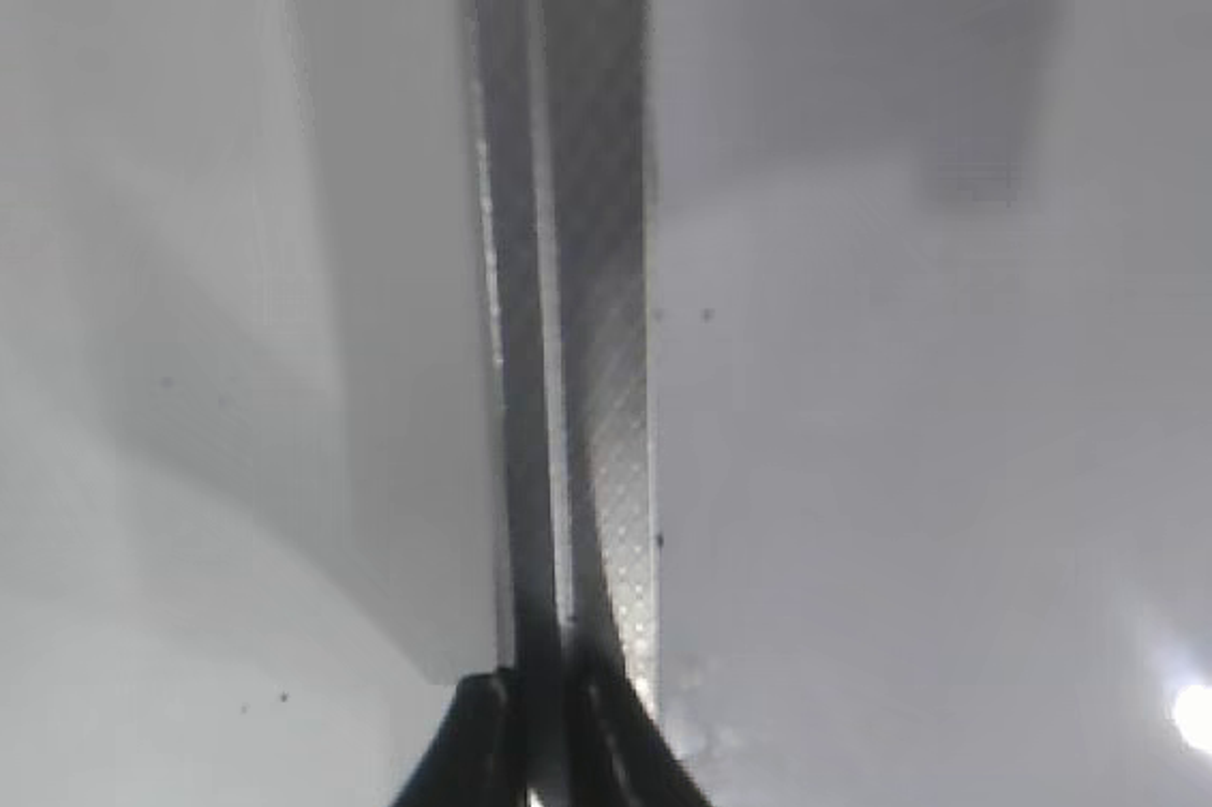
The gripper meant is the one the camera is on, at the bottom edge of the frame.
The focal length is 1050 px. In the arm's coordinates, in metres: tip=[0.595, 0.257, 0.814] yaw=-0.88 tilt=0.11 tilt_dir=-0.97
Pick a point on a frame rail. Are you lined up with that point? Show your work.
Frame rail: pixel (592, 345)
Spot straight below the gripper: (543, 750)
Offset right in the picture ≈ 0.005 m
Offset up in the picture ≈ 0.049 m
Picture right, in the arm's axes = (cos(yaw), sin(yaw)) = (cos(-0.88), sin(-0.88)) = (0.637, -0.771)
Picture up, in the arm's axes = (-sin(yaw), cos(yaw)) = (0.771, 0.637)
Move = offset right · picture right + offset up · picture up = 0.005 · (0.637, -0.771) + 0.049 · (0.771, 0.637) = (0.041, 0.027) m
Goal = tip + move = (0.595, 0.257) + (0.041, 0.027) = (0.636, 0.284) m
Distance to move = √(0.041² + 0.027²) = 0.049 m
Lined up (within 0.02 m)? 0.049 ≥ 0.02, so no
